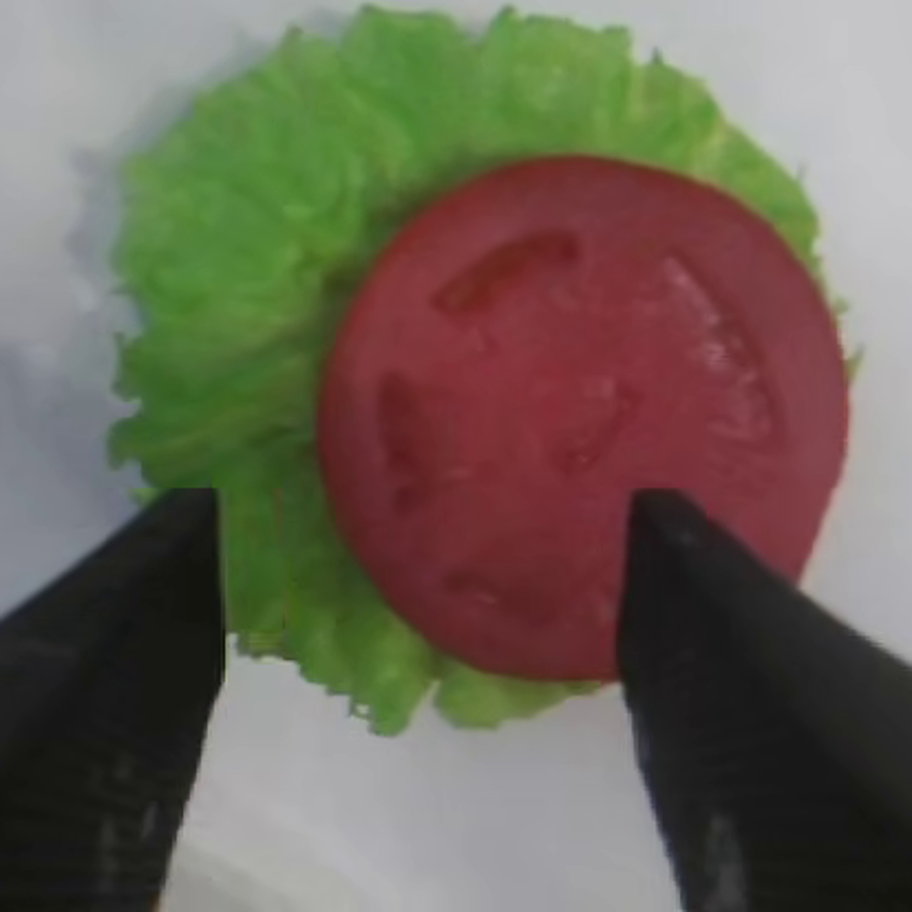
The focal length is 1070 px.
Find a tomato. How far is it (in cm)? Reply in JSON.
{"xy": [579, 407], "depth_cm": 16.2}
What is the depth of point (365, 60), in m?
0.167
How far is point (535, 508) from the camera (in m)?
0.164
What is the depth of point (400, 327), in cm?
15.9
